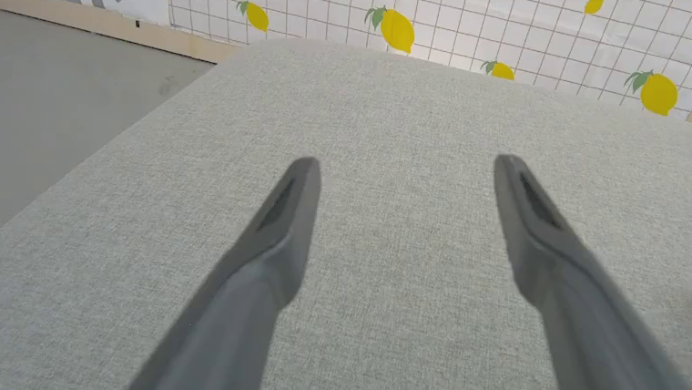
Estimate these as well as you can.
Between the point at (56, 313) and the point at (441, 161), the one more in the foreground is the point at (56, 313).
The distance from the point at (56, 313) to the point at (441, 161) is two hundred forty-one millimetres.
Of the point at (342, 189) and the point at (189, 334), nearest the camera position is the point at (189, 334).
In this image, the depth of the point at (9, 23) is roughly one thousand two hundred twenty-seven millimetres.
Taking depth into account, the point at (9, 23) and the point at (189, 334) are one thousand five hundred forty-eight millimetres apart.
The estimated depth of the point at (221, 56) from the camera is one thousand one hundred twenty-one millimetres.
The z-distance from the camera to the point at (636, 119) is four hundred fifteen millimetres.
